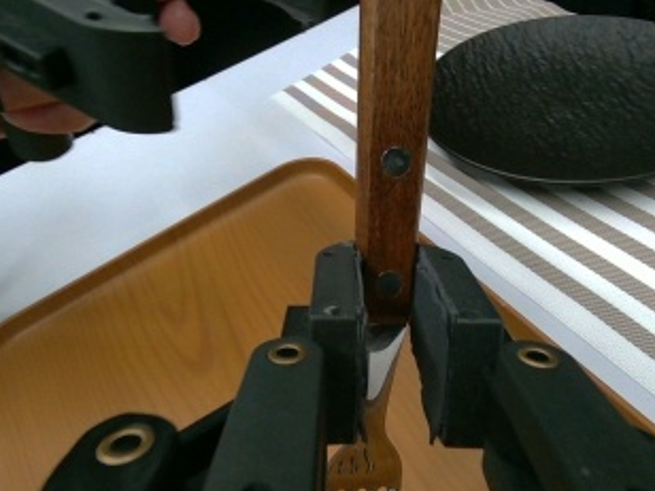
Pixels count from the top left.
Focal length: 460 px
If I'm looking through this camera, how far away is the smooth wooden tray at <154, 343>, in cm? Close to 27.4 cm.
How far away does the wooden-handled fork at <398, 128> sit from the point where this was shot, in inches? It's about 3.1 in away.
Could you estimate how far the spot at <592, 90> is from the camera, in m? Maybe 0.332 m.
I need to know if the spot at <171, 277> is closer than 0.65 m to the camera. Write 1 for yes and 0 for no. 1
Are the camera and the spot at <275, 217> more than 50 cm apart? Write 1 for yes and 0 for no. 0
